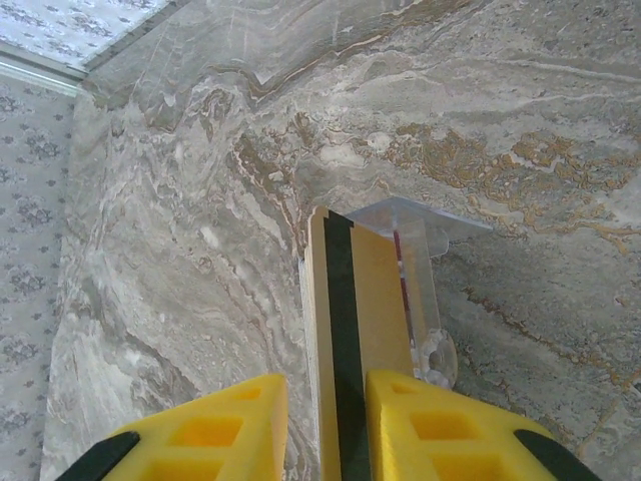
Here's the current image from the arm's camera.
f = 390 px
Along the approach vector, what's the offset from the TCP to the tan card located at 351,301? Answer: 1.3 centimeters ahead.
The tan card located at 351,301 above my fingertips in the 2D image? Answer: Yes.
